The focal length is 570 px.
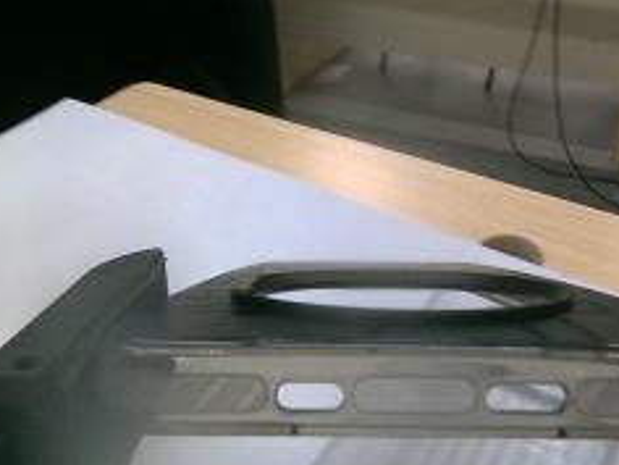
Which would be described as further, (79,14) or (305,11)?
(305,11)

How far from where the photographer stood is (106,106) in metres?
0.724

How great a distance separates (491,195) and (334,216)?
0.139 meters

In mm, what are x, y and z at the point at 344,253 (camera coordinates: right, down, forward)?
(27, 16, 422)

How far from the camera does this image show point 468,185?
49.5 centimetres

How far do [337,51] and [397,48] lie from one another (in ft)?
2.375

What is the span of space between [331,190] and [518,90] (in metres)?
1.619

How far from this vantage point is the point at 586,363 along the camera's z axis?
0.211ft

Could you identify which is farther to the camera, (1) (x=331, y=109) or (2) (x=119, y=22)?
(1) (x=331, y=109)

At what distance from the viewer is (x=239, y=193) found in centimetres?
49.8

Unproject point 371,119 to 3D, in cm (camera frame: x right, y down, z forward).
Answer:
(21.5, -38.6, 195.3)

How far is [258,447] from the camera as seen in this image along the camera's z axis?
1.024ft

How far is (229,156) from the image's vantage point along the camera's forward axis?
59.3 cm

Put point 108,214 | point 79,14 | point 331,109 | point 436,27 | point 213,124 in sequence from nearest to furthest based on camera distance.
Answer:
point 108,214, point 213,124, point 79,14, point 436,27, point 331,109

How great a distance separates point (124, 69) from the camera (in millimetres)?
1556

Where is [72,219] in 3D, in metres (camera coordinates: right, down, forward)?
(-0.204, -0.011, 0.506)

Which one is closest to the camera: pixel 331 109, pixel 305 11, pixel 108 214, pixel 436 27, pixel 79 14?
pixel 108 214

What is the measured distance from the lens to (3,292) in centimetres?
44.5

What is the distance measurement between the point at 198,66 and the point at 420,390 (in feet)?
5.529

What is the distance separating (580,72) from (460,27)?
33.1 cm

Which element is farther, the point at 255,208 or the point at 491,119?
the point at 491,119

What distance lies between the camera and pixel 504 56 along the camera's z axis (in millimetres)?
1469

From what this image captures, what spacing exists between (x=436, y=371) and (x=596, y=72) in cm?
152.5
